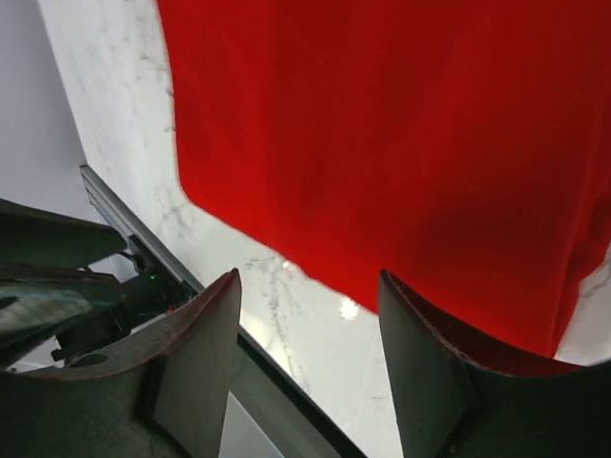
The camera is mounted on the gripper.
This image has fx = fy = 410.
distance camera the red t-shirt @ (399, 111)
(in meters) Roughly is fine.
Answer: 0.15 m
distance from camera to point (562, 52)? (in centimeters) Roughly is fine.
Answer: 11 cm
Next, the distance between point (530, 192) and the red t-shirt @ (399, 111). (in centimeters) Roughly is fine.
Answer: 6 cm
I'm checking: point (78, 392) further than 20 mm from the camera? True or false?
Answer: True
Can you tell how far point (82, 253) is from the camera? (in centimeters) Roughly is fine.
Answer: 19 cm
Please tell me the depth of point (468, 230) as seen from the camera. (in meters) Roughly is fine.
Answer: 0.15 m
